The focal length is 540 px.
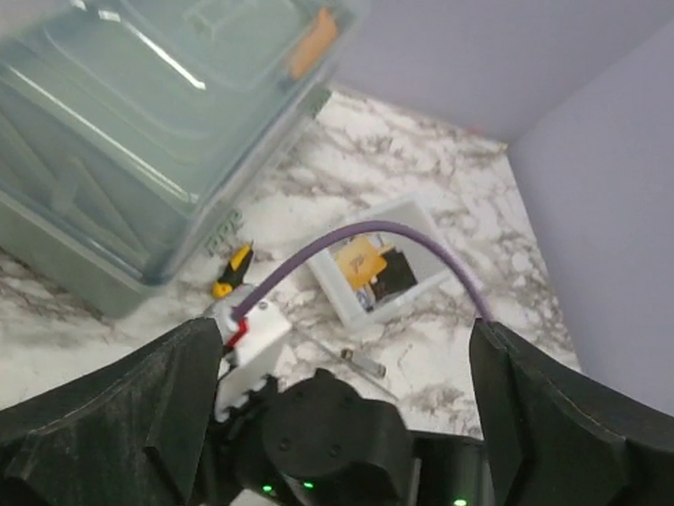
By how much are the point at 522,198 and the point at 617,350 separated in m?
0.352

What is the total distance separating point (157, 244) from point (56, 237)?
8.3 cm

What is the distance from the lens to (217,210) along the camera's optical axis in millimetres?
427

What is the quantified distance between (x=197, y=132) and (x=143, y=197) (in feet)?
0.205

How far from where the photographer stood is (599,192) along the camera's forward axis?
934 mm

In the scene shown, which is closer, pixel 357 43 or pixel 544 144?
pixel 357 43

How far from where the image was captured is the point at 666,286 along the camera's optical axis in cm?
81.7

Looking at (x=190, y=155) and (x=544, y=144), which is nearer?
(x=190, y=155)

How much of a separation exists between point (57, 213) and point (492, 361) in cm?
37.7

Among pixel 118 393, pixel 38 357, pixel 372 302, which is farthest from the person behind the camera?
pixel 372 302

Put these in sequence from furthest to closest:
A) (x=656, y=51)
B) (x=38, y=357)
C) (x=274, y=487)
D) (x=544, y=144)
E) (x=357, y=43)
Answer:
(x=544, y=144) > (x=656, y=51) > (x=357, y=43) > (x=38, y=357) > (x=274, y=487)

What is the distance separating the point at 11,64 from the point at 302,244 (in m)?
0.386

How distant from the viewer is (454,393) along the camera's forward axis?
70.8cm

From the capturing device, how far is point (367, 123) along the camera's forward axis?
87.6 centimetres

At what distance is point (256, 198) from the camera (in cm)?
67.9

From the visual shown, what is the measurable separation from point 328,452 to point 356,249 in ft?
1.467

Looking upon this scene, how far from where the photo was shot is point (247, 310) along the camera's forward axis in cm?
34.9

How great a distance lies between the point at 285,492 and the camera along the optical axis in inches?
13.59

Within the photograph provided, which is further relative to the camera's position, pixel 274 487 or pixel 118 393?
pixel 274 487

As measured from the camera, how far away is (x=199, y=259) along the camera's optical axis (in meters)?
0.597

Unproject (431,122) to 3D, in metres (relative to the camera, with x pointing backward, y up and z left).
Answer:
(-0.983, 0.237, -0.172)

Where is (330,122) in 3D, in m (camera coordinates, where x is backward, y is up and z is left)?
(-0.826, 0.197, 0.010)

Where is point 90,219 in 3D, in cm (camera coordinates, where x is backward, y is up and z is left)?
(-40.4, 2.4, 17.9)
